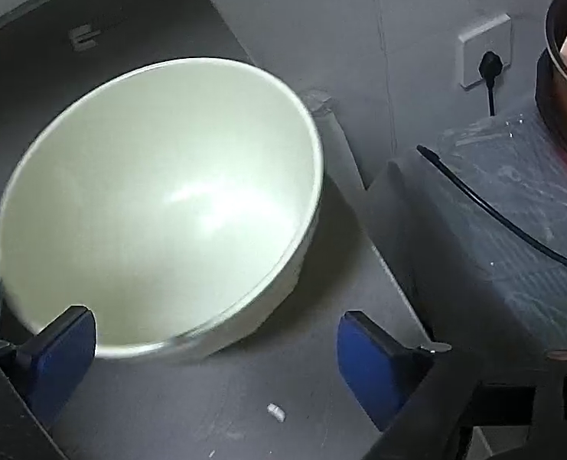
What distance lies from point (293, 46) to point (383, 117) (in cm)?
18.3

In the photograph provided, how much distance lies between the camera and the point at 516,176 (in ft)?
1.736

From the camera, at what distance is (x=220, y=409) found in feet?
0.791

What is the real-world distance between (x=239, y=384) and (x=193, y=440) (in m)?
0.032

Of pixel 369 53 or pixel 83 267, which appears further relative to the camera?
pixel 369 53

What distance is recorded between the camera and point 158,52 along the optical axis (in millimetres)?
384

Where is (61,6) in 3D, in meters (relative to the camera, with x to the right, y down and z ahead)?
(-0.171, -0.173, 0.392)

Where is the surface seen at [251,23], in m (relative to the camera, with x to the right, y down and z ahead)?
(-0.027, -0.190, 0.496)

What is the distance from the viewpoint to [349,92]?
621 mm

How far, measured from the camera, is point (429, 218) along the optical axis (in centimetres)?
55.3

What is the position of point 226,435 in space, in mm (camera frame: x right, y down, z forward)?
(-23, 90, 234)

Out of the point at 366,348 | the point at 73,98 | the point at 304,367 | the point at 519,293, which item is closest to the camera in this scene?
the point at 366,348

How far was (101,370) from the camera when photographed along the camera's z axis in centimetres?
26.2

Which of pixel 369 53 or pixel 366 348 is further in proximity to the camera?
pixel 369 53

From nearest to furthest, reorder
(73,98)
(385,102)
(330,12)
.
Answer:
(73,98)
(330,12)
(385,102)

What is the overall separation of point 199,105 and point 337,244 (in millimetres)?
94

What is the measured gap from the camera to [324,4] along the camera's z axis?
20.21 inches

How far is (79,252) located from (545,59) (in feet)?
1.620

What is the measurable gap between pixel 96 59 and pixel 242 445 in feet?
0.997

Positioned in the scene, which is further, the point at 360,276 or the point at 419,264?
the point at 419,264

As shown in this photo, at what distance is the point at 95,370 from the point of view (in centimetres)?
26.3

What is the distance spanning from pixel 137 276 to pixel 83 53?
0.224 m

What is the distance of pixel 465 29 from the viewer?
0.619 m
